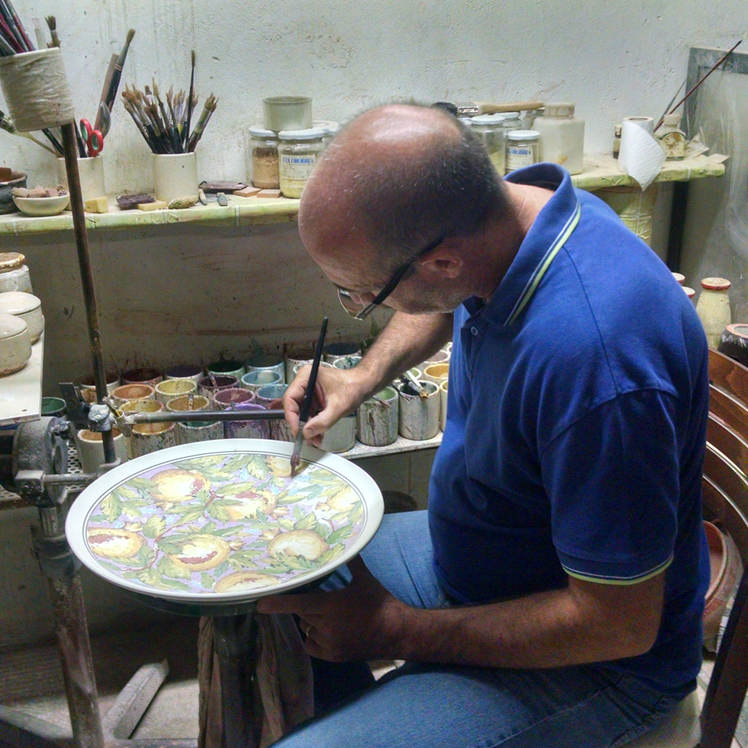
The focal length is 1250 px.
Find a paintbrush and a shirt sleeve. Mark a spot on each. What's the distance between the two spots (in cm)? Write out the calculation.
Paintbrush: pixel (307, 399), depth ≈ 157.7 cm
Shirt sleeve: pixel (615, 488), depth ≈ 126.0 cm
Offset across the image ≈ 33.8 cm
Depth offset = 157.7 - 126.0 = 31.7 cm
Straight-line distance = √(offset across the image² + depth offset²) = √(33.8² + 31.7²) = 46.3 cm
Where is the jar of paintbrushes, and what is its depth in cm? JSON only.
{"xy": [171, 135], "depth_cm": 186.3}
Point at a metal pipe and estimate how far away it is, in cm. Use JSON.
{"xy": [87, 277], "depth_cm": 151.0}
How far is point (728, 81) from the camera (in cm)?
209.9
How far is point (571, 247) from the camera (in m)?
1.339
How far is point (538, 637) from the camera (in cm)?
135.5
